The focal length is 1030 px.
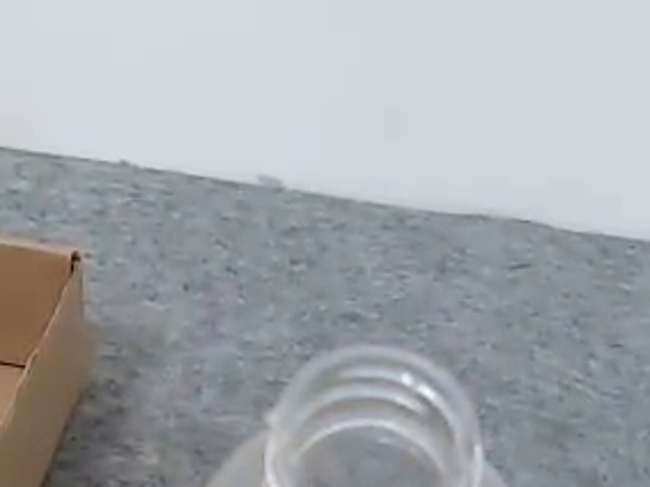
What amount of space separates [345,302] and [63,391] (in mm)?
137

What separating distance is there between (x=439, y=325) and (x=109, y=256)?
14.6 centimetres

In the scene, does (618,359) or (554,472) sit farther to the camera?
(618,359)

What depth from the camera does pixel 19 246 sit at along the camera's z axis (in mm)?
354

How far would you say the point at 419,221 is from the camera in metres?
0.512

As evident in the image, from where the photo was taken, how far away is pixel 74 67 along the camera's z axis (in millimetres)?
499

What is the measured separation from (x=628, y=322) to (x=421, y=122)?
136mm

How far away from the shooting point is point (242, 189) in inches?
20.30

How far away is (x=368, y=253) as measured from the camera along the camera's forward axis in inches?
18.96

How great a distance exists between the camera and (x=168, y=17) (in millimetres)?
484

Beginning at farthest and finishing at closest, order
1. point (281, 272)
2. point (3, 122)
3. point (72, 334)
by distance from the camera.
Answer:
point (3, 122), point (281, 272), point (72, 334)

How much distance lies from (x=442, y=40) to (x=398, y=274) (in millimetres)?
108

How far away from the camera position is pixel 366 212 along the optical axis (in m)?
0.512

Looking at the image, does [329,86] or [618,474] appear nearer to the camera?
[618,474]

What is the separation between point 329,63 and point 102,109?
111 mm

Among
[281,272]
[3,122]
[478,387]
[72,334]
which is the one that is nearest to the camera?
[72,334]

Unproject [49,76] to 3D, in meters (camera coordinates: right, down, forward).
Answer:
(-0.127, -0.076, 0.502)

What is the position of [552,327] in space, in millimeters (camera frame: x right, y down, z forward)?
(100, 36, 448)

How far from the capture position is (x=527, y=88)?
48.9cm

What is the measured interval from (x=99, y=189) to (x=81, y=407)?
0.152 m

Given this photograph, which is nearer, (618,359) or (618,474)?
(618,474)

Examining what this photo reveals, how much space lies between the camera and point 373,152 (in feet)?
1.676

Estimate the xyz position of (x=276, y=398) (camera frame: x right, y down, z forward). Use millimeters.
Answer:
(-18, 58, 389)
